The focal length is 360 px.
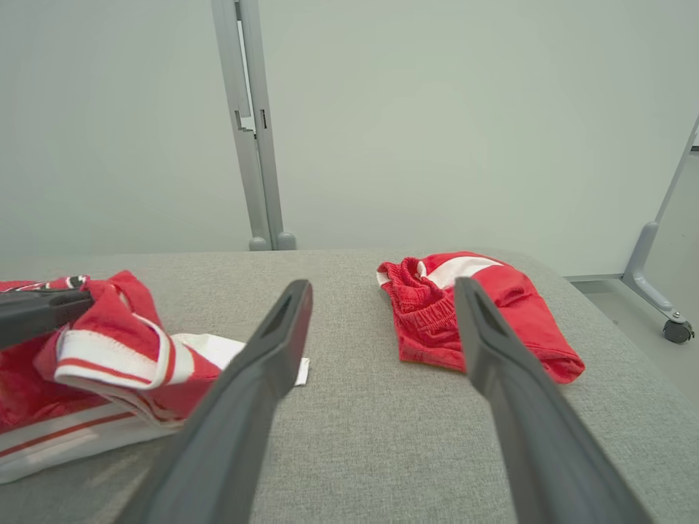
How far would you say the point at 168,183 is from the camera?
72.0 cm

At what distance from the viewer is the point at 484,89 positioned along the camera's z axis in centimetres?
67.5

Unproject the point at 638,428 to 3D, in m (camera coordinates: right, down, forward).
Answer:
(0.211, 0.122, 0.244)

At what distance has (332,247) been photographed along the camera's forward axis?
2.713 ft

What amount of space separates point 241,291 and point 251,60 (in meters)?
0.461

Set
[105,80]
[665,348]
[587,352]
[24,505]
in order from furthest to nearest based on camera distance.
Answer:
[665,348] > [105,80] > [587,352] > [24,505]

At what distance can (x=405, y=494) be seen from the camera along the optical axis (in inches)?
8.20

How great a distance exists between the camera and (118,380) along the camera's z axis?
154mm

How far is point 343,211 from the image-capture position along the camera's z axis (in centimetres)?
78.6

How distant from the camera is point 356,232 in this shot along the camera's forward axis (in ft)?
2.663

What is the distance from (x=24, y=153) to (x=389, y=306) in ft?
2.504

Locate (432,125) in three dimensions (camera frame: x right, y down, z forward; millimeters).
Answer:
(167, -273, 704)

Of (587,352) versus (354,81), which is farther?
(354,81)

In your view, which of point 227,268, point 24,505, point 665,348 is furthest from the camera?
point 665,348

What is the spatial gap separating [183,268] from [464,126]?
58.0 cm

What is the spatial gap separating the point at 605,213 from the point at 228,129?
0.872 m

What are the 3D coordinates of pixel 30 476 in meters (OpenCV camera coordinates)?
(-0.194, 0.131, 0.217)

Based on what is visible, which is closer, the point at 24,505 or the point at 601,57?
the point at 24,505

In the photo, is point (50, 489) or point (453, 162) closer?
point (50, 489)

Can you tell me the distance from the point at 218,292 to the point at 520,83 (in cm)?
67.1

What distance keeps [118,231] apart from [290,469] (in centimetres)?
72.6

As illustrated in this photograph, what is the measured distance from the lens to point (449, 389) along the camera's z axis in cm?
27.1

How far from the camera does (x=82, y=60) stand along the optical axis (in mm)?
607
